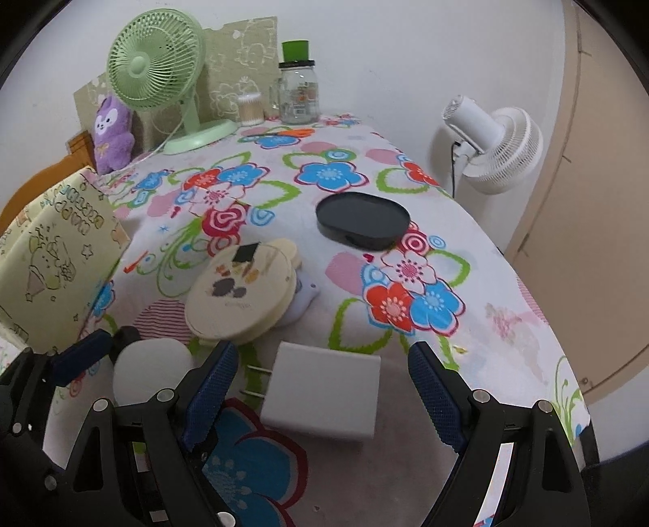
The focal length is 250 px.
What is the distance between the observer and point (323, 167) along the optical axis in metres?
0.28

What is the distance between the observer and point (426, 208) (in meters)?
0.22

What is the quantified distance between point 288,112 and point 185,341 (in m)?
0.47

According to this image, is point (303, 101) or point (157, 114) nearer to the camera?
point (303, 101)

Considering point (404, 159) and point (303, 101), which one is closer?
point (404, 159)

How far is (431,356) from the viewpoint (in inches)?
3.79

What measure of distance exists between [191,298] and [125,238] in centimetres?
14.0

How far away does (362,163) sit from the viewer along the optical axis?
28.9cm

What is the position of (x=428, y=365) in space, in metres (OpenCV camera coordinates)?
(0.043, 0.036, 0.091)

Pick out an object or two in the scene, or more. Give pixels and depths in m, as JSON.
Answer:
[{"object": "floral counter", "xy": [507, 324], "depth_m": 0.133}, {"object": "white charger", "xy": [325, 395], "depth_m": 0.092}]

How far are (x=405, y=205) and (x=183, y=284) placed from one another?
20.5cm

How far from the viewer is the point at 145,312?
0.15 metres

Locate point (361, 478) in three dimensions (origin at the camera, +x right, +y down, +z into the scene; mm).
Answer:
(18, 91, 85)

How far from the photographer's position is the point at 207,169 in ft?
1.01

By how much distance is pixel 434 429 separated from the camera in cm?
9.7

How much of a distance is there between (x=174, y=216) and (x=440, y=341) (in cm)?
26.6

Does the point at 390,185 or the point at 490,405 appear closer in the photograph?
the point at 490,405

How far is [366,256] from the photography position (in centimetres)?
18.0
